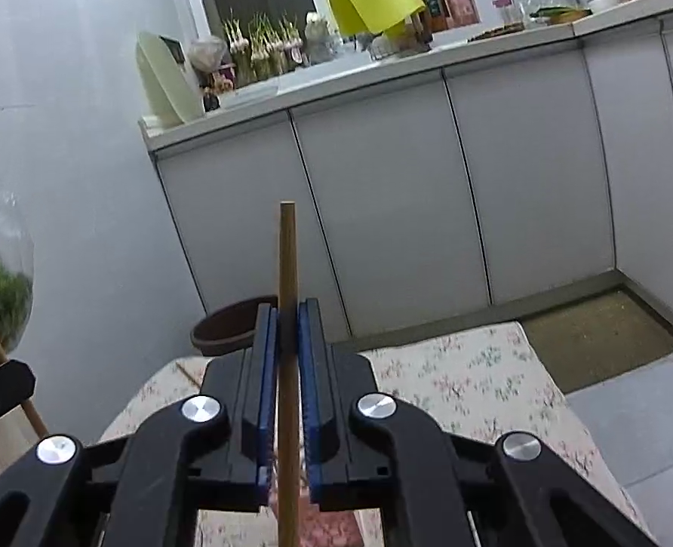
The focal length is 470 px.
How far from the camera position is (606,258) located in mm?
1197

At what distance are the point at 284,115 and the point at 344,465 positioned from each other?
45.01 inches

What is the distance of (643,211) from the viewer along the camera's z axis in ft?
3.146

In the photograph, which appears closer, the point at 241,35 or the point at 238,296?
the point at 238,296

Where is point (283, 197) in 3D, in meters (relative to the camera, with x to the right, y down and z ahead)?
(-0.139, -0.199, 1.200)

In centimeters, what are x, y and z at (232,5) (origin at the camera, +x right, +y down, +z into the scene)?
(-41.6, -109.1, 164.4)

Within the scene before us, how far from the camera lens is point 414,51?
1.398m

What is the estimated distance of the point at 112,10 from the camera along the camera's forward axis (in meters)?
1.050

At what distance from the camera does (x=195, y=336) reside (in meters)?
1.094

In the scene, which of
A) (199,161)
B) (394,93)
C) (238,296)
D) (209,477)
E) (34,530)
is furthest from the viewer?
(238,296)

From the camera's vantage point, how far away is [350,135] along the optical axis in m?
1.131

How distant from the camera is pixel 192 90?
150.9 centimetres

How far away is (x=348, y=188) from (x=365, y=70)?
304mm

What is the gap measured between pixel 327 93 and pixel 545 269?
0.764 meters

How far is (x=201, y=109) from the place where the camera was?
1.462 meters

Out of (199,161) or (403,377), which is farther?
(199,161)

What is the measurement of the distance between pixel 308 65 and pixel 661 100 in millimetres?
1277

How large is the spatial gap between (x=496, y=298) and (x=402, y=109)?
0.579 metres

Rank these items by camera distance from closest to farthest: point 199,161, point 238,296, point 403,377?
point 403,377
point 199,161
point 238,296

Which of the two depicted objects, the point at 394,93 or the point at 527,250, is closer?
the point at 394,93

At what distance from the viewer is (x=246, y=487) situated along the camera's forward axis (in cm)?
6.9

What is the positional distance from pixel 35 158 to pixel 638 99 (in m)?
1.262

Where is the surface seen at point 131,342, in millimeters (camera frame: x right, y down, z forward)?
(-442, 164, 946)
